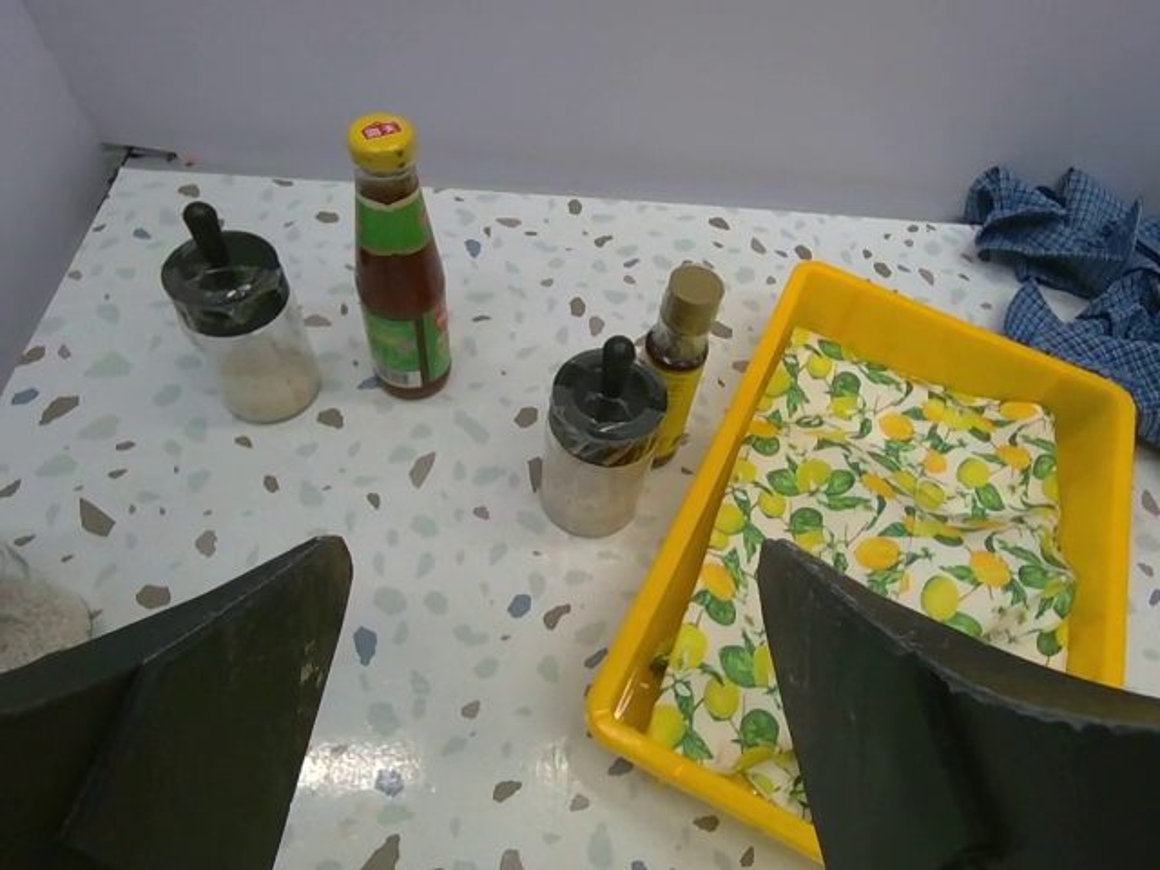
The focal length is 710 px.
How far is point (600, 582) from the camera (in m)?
0.429
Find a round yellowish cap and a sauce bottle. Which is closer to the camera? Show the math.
Round yellowish cap: at (381, 140), depth ~ 34.0 cm
Sauce bottle: at (396, 267), depth ~ 39.2 cm
Comparison: 34.0 < 39.2
Answer: round yellowish cap
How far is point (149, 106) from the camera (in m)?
0.584
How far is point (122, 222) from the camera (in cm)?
55.0
